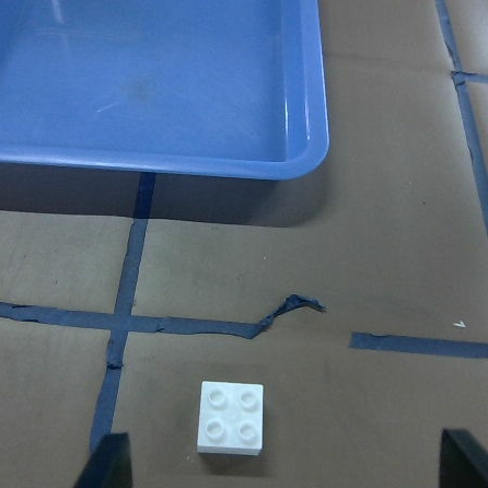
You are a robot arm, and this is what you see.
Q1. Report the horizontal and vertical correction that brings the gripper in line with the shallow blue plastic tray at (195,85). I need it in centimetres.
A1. The offset is 5.2 centimetres to the left and 17.1 centimetres up.

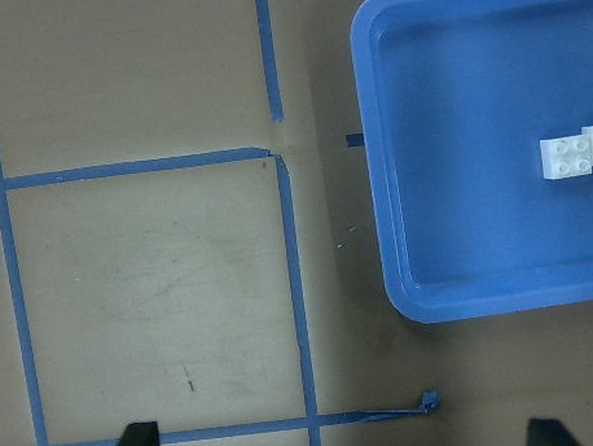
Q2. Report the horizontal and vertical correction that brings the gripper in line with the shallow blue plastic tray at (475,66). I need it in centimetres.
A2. The offset is 13.2 centimetres to the right and 14.0 centimetres up.

